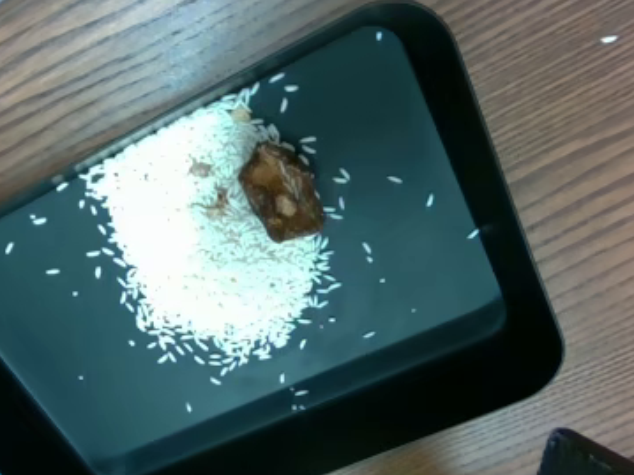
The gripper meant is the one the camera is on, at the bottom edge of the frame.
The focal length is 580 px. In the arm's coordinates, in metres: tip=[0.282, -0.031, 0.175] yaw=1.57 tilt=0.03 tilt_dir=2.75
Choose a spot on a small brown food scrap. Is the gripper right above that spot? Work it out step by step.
Small brown food scrap: pixel (276, 179)
Going straight down, the gripper lands at: (260, 181)
Gap right in the image: about 0.007 m
Gap up in the image: about 0.001 m
Image right, in the arm's axes = (cos(yaw), sin(yaw)) = (cos(1.57), sin(1.57)) = (0.001, 1.000)
Image up, in the arm's axes = (-sin(yaw), cos(yaw)) = (-1.000, 0.001)
Move = gap right * image right + gap up * image up = 0.007 * (0.001, 1.000) + 0.001 * (-1.000, 0.001) = (-0.001, 0.007) m
Goal = tip + move = (0.282, -0.031) + (-0.001, 0.007) = (0.281, -0.024) m
Length of the move = sqrt((-0.001)^2 + 0.007^2) = 0.007 m
Lined up (within 0.02 m)? 0.007 < 0.02, so yes
